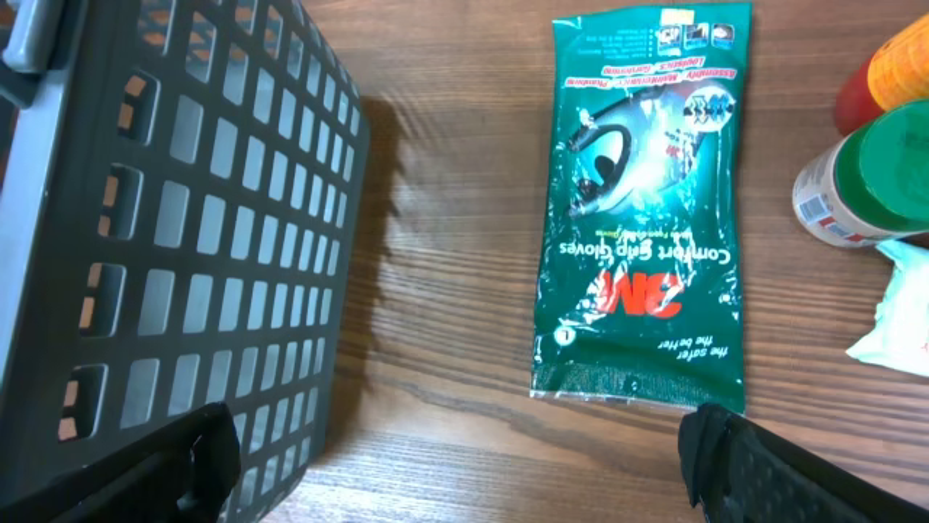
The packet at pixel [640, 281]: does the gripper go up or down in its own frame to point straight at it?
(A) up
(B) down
B
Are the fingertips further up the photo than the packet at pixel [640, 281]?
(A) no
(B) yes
A
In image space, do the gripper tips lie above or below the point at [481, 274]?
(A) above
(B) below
B
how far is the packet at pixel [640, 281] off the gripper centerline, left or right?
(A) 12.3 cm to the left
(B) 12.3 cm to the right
B
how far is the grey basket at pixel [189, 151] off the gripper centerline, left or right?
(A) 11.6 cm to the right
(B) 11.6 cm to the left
B
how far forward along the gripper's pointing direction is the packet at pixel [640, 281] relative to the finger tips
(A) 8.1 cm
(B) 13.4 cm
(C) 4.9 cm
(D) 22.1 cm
D
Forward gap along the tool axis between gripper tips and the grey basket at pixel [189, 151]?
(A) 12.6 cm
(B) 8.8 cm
A
